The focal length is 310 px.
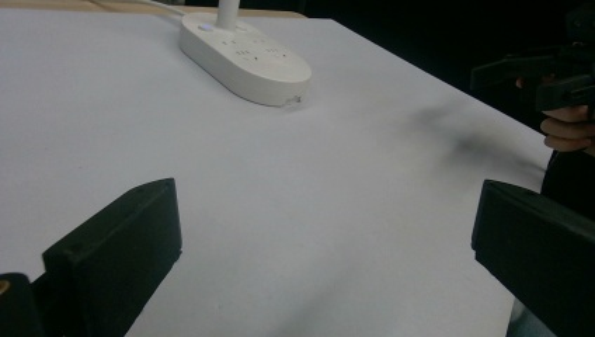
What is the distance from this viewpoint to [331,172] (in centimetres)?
26.8

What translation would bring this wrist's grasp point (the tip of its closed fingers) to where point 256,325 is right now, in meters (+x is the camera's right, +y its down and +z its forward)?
(-0.031, 0.072, 0.040)

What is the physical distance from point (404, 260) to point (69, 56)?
0.337 m

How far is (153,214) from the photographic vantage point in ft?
0.244

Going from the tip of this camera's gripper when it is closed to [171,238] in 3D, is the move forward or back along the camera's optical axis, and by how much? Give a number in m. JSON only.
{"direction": "back", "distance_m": 0.031}

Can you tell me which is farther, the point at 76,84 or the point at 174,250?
the point at 76,84

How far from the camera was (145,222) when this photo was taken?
71 mm

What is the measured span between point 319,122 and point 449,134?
198 mm

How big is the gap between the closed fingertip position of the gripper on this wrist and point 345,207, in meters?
0.131

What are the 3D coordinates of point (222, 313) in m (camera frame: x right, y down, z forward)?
(-0.038, 0.073, 0.153)

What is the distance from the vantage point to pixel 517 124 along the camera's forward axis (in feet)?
1.715

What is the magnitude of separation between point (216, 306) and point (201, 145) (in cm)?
13.0

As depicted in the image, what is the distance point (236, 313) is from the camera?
155 millimetres

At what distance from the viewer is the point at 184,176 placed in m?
0.213

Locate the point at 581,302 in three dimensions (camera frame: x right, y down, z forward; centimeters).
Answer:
(5.6, 2.6, 6.0)

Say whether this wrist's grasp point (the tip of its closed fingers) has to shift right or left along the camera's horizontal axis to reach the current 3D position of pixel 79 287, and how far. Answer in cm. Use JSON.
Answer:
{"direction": "left", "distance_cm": 4.9}

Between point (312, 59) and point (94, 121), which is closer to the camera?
point (94, 121)

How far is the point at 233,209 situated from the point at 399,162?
0.616 ft

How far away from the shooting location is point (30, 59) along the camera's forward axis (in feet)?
0.844

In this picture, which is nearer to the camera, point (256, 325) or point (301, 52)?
point (256, 325)

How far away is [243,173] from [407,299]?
5.61 inches

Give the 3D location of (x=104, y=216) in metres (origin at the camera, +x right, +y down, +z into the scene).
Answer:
(-0.042, 0.011, 0.066)

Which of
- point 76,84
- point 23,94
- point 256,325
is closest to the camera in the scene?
point 256,325

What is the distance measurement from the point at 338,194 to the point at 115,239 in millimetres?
200

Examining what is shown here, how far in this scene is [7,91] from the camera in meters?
0.222

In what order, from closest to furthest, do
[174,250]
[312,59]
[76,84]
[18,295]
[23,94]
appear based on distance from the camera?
[18,295] < [174,250] < [23,94] < [76,84] < [312,59]

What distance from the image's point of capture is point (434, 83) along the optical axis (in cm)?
55.3
